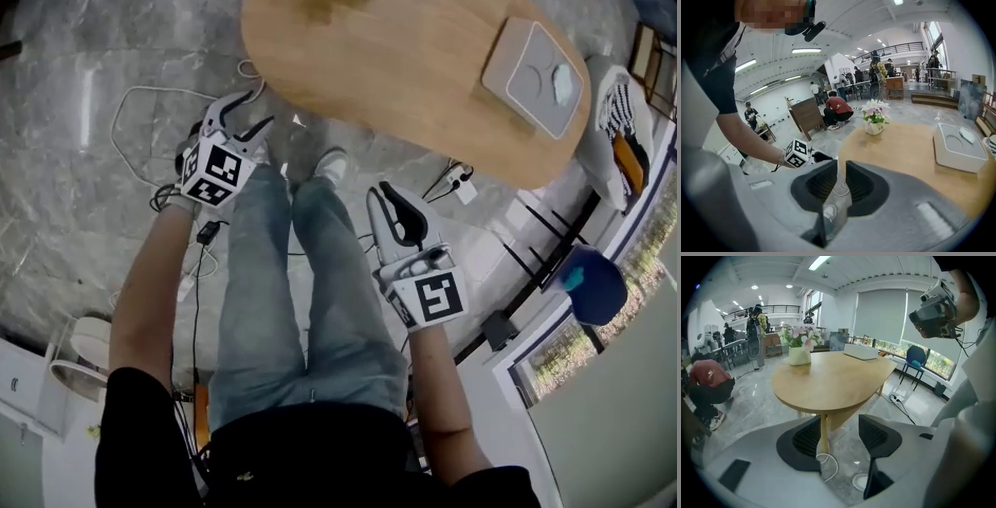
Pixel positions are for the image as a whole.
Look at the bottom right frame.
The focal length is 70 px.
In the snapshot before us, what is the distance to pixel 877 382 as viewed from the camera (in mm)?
256

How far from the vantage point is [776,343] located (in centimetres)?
183.5

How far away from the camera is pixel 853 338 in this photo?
8.218 feet

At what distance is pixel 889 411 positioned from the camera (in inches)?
27.15

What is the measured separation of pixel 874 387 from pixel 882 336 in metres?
2.624

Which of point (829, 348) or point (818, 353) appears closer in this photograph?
point (818, 353)

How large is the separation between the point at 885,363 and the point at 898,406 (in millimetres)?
610

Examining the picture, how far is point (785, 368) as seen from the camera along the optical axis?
0.885ft

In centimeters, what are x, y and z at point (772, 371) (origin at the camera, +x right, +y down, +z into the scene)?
(-129.6, -16.7, 115.6)

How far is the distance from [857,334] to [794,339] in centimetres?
303.9

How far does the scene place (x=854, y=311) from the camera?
2239mm

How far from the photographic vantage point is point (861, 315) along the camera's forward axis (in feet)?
7.256

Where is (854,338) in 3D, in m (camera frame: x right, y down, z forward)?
(0.579, -1.512, 2.403)

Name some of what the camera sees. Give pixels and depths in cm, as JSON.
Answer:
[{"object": "flower pot", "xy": [799, 354], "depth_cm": 28.4}, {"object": "table", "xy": [829, 378], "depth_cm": 24.2}]

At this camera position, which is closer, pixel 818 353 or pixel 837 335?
pixel 818 353

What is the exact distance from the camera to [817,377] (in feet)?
0.794

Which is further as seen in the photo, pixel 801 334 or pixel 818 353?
pixel 818 353

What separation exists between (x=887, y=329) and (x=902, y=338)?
507mm
